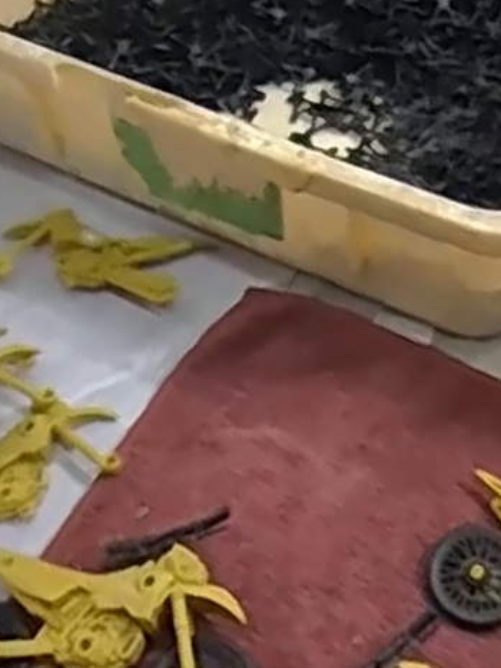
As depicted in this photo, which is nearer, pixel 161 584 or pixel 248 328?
pixel 161 584

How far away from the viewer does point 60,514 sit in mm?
440

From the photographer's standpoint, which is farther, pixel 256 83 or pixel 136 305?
pixel 256 83

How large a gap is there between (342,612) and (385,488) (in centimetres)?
5.6

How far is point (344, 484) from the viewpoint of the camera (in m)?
0.432

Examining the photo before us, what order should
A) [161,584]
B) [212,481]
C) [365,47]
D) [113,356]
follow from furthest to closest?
[365,47] > [113,356] > [212,481] > [161,584]

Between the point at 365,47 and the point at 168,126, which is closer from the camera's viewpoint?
the point at 168,126

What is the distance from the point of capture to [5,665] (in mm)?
393

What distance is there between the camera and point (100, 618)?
392 millimetres

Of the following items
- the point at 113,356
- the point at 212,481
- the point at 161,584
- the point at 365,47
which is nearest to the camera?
the point at 161,584

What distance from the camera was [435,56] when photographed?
0.565 meters

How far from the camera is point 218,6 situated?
58.4cm

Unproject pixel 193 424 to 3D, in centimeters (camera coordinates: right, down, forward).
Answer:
(-2.4, 3.9, 45.5)

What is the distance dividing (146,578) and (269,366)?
117mm

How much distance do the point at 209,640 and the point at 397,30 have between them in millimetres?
357

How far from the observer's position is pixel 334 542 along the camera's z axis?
0.416 m

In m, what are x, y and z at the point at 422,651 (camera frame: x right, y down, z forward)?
(0.064, 0.115, 0.384)

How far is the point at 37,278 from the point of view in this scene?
0.511 meters

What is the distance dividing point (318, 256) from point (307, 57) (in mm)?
157

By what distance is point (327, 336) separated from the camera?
1.580 feet

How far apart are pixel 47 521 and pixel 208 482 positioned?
0.068m

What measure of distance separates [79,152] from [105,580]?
22.8 centimetres

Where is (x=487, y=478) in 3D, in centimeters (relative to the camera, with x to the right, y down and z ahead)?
(9.9, 6.0, 42.7)
